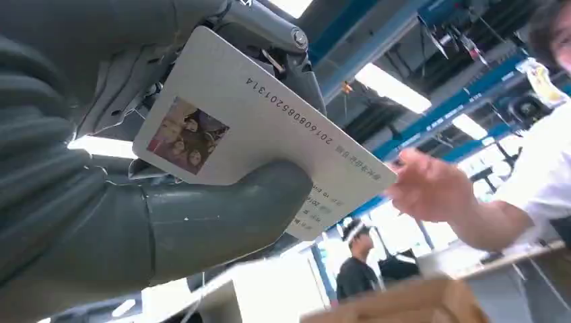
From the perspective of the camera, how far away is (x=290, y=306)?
1.733 ft

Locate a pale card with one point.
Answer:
[270,134]
